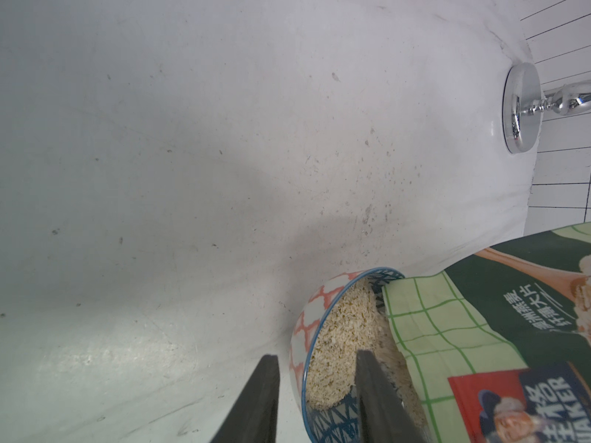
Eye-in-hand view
Which object has the greater depth, the point at (x=581, y=18) or the patterned bowl at (x=301, y=334)?
Answer:
The point at (x=581, y=18).
How far is the point at (x=256, y=278) from me, looking through this camera?
Answer:
17.5 cm.
Depth to the point at (x=139, y=190), please.
Answer:
13.3 cm.
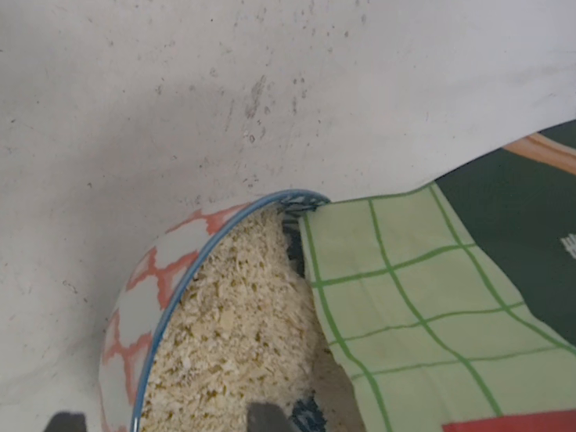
Which object has the greater depth, the point at (x=281, y=125) or the breakfast bowl at (x=129, y=303)?
Answer:
The point at (x=281, y=125).
How far is the point at (x=408, y=122) from me, looking through this camera?
Answer:
36.5 cm.
Depth to the point at (x=23, y=304), please.
Answer:
16.2 cm.
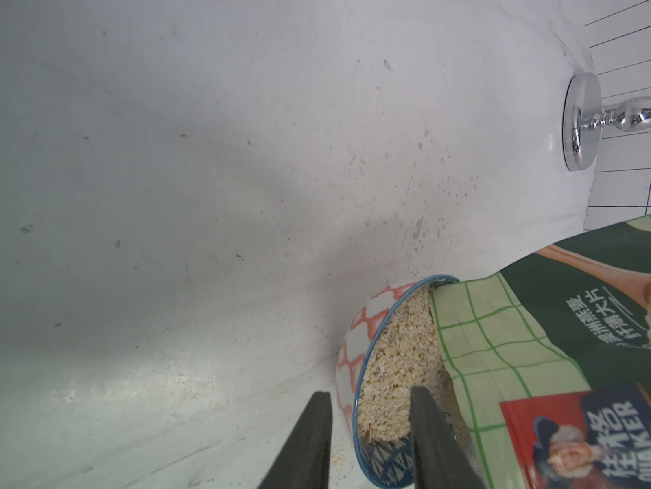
Which object has the greater depth, the chrome stand at (x=577, y=122) or the point at (x=507, y=302)?
Answer:
The chrome stand at (x=577, y=122).
How far is the point at (x=529, y=107) from me, looking through this camera?
Answer:
31.9 cm.
Depth to the point at (x=625, y=441), please.
Answer:
8.3 cm.
